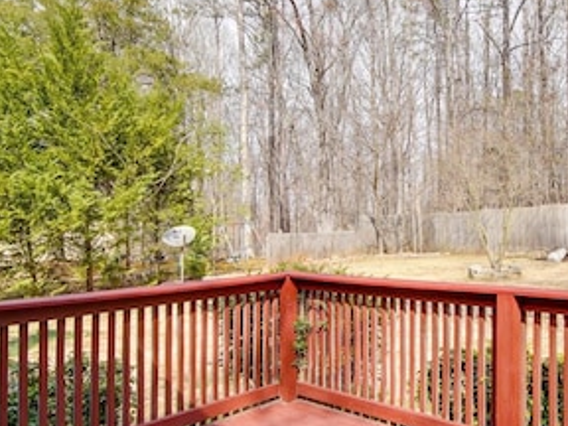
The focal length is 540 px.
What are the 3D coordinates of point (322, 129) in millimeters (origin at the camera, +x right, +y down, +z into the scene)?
(1369, -2595, 16875)

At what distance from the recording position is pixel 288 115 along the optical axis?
17877 mm

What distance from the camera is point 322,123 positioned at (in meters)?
16.8

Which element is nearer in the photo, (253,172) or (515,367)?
(515,367)

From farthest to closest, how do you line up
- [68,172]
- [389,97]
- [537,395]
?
1. [389,97]
2. [68,172]
3. [537,395]

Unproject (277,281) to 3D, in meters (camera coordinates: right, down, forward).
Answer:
(0.00, 0.45, 3.60)

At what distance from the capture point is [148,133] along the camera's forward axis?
9.85 m

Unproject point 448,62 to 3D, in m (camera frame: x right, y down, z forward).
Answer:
(5.50, -4.96, 16.96)

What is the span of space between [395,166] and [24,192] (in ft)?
37.9

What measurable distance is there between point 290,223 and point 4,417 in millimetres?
15576

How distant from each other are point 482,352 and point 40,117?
323 inches

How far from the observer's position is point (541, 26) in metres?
14.8

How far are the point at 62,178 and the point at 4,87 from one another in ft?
4.83

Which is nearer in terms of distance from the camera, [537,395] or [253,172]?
[537,395]

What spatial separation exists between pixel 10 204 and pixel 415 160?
12222 millimetres

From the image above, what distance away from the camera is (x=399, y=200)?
17540mm

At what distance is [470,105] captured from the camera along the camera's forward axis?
15999mm

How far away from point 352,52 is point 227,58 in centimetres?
380

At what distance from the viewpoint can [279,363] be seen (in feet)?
12.0

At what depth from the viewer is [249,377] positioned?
11.8 ft

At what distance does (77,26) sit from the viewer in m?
9.27

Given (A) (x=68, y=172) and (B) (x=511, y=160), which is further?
(B) (x=511, y=160)

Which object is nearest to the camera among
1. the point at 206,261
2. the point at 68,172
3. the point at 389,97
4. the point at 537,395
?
the point at 537,395
